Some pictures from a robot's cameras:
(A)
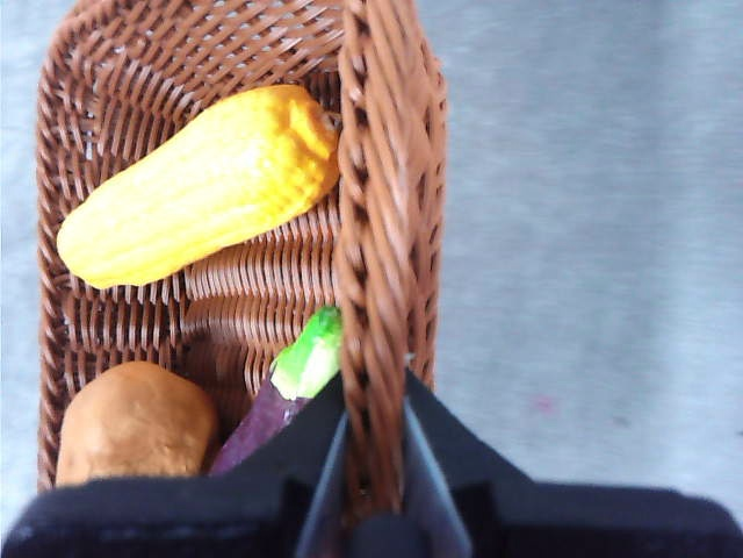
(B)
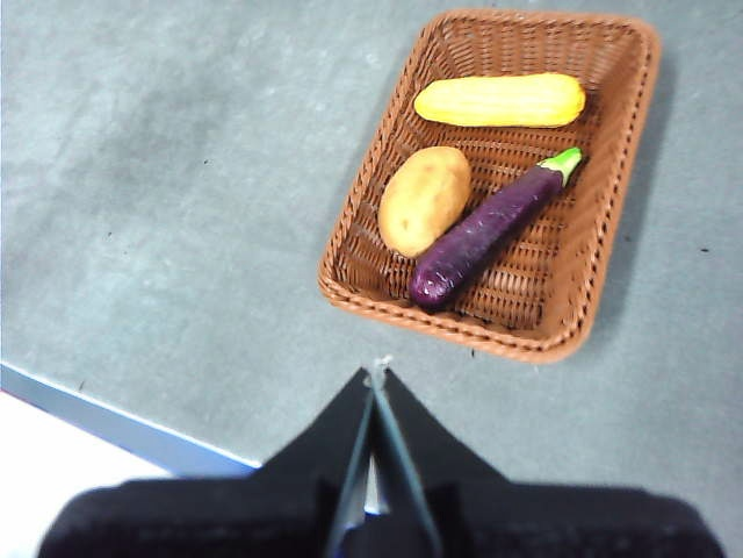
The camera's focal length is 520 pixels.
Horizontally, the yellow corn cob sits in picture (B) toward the right.
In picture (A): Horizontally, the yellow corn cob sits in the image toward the left.
